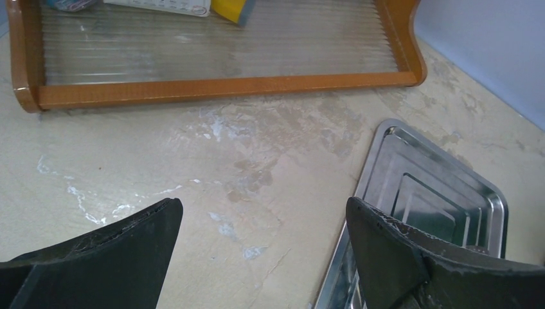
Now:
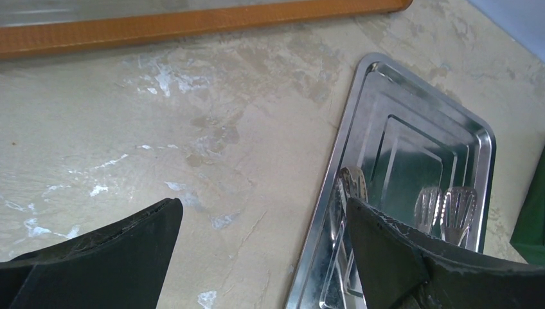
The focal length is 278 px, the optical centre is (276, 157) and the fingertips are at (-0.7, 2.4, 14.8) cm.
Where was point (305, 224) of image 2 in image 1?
[325, 265]
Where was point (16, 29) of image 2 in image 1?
[120, 85]
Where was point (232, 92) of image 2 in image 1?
[270, 142]
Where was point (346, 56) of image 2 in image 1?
[367, 120]
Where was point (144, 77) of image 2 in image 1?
[202, 125]
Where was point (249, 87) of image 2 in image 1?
[284, 140]
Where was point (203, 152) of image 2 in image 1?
[242, 190]
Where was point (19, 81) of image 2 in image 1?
[113, 121]
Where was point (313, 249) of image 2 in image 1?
[331, 288]
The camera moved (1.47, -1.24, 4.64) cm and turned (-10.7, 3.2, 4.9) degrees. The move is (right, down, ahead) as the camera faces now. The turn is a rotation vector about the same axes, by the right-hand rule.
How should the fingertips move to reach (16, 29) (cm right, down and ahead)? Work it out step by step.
Match in image 1: (120, 85)
Lens distortion: small
With the camera's turn undone = (120, 85) rotated by (10.7, -3.2, -4.9) degrees = (79, 39)
Disparity in x = 79 - 16 = 63 px
Pixels from centre = 79 - 276 = -197 px
Depth = (focal length * move right - pixels from centre * move ahead) / disparity = (278 * 1.47 - (-197) * 4.64) / 63 = (408.66 - (-914.08)) / 63 = 1322.74 / 63 = 21.0 cm
Right of the camera ≈ -19.8 cm
Down from the camera ≈ -9.8 cm
Offset = (right, down, depth) - fingertips = (-19.8, -9.8, 21.0) - (-0.7, 2.4, 14.8) = (-19.1, -12.2, 6.2) cm
Between the fingers? no
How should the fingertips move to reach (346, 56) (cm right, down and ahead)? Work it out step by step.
Match in image 1: (367, 120)
Lens distortion: small
With the camera's turn undone = (367, 120) rotated by (10.7, -3.2, -4.9) degrees = (348, 59)
Disparity in y = 59 - 56 = 3 px, too small to triangulate
Depth by eye ≈ 34.0 cm
Right of the camera = (x - centre x) * depth / focal length = (346 - 276) * 34.0 / 278 = 8.6 cm
Down from the camera = (y - centre y) * depth / focal length = (56 - 157) * 34.0 / 278 = -12.4 cm
Offset = (right, down, depth) - fingertips = (8.6, -12.4, 34.0) - (-0.7, 2.4, 14.8) = (9.3, -14.8, 19.2) cm
Between the fingers? no
